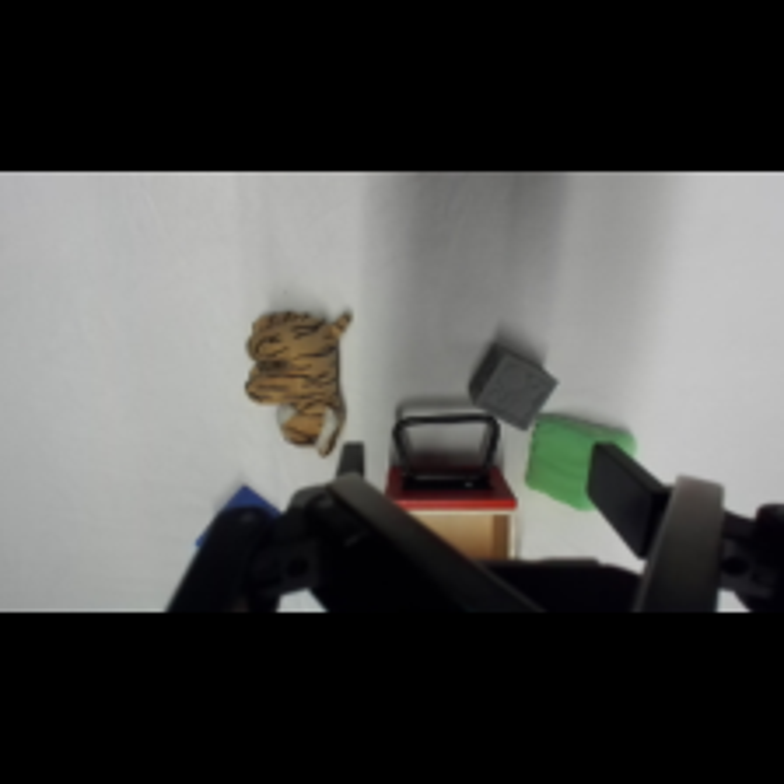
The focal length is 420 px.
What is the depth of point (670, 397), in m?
0.433
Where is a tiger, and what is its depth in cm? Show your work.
Position in the image: (295, 372)
Edge pixels: (291, 444), (300, 314)
Size in pixels = √((300 − 291)² + (444 − 314)²) = 130 px
Actual size ≈ 12.4 cm
Distance from the camera = focal length × actual size / size in pixels = 420 × 12.4 / 130 = 40.1 cm
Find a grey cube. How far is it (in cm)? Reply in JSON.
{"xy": [512, 379], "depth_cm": 38.3}
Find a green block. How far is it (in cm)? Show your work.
Position in the image: (575, 460)
Edge pixels: (567, 502), (590, 421)
Size in pixels = √((590 − 567)² + (502 − 421)²) = 84 px
Actual size ≈ 8.5 cm
Distance from the camera = focal length × actual size / size in pixels = 420 × 8.5 / 84 = 42.5 cm
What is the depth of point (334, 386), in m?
0.408
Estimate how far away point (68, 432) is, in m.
0.466
